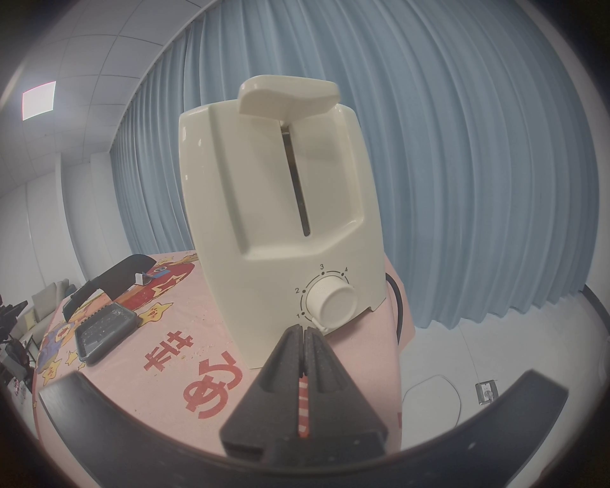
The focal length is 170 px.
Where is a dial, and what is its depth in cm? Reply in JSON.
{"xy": [331, 300], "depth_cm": 8.9}
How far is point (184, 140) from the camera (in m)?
0.061
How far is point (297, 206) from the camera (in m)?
0.090
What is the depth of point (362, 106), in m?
0.560
